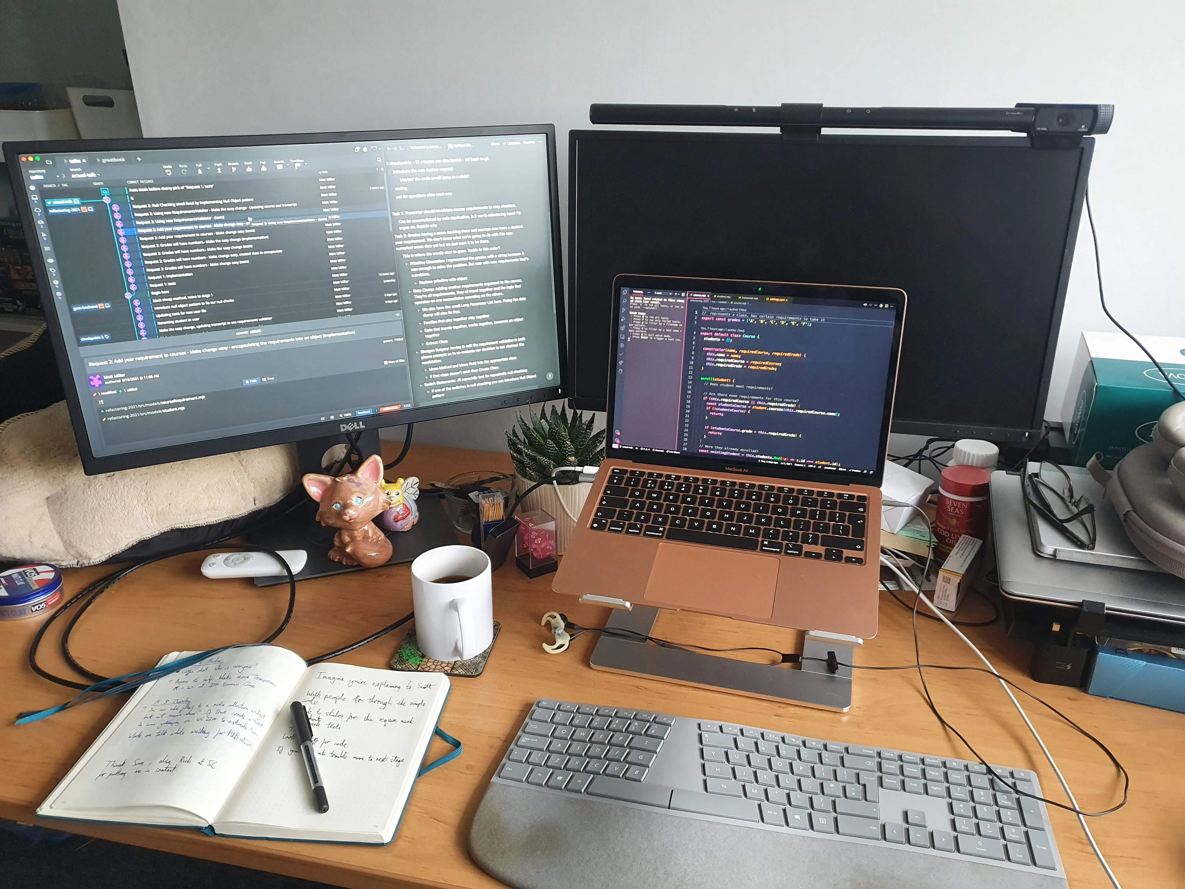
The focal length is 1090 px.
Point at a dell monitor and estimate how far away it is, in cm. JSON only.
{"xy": [848, 234], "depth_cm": 106.2}
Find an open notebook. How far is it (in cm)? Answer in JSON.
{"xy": [254, 748], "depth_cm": 90.0}
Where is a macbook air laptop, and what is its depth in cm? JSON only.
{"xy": [744, 453], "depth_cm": 107.8}
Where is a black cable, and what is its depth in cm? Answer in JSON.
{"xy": [982, 760], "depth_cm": 89.8}
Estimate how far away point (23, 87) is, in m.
1.46
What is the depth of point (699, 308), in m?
1.05
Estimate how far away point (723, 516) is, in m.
1.04
